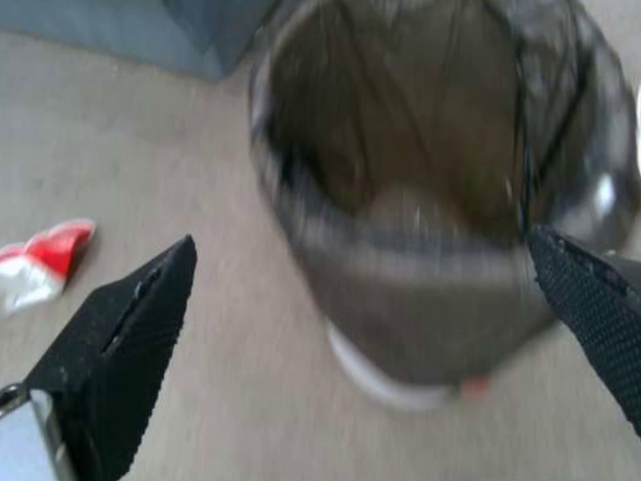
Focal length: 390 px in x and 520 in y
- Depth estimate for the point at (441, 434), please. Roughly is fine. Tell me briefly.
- Depth: 43 cm.
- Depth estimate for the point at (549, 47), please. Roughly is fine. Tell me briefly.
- Depth: 28 cm.
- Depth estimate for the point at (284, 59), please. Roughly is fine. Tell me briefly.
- Depth: 34 cm.
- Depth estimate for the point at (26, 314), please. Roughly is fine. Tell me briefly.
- Depth: 55 cm.
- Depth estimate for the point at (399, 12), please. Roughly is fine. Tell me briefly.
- Depth: 37 cm.
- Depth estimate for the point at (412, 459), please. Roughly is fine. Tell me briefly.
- Depth: 42 cm.
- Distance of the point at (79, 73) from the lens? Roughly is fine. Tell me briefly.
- Close to 82 cm.
